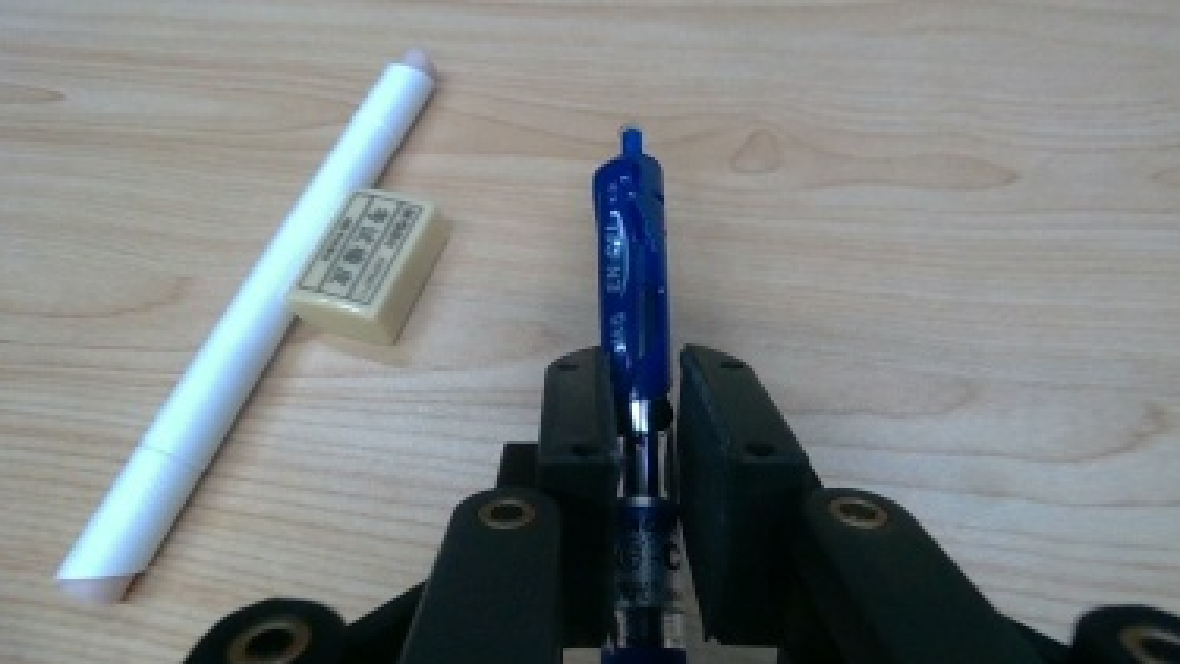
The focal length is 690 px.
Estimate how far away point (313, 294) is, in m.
0.14
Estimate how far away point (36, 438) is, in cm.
14.8
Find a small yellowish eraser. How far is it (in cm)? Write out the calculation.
Pixel: (357, 291)
Edges: (335, 331), (402, 196)
Apparent span = sqrt((402 - 335)**2 + (331 - 196)**2) = 151 px
Real span ~ 3.4 cm
Depth = focal length * real span / apparent span = 690 * 3.4 / 151 = 15.5 cm
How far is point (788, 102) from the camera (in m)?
0.17
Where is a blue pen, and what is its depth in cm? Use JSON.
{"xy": [643, 652], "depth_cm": 8.5}
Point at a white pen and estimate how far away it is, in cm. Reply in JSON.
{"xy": [152, 489], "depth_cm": 12.9}
